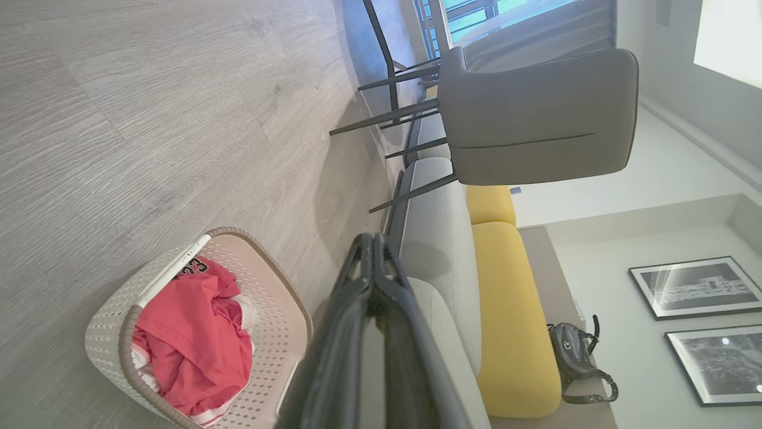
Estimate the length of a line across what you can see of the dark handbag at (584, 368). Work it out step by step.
Physical size ≈ 40.4 cm
Edges: (576, 326), (592, 403)
Size in the image = √((592 − 576)² + (403 − 326)²) = 79 px
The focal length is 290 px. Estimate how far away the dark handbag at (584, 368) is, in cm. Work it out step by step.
Distance from the camera = focal length × physical size / size in the image = 290 × 40.4 / 79 = 148.3 cm
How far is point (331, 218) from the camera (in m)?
0.977
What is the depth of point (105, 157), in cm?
41.7
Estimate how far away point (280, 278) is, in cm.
50.5
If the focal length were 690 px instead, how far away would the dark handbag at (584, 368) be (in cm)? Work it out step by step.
Distance from the camera = focal length × physical size / size in the image = 690 × 40.4 / 79 = 352.9 cm
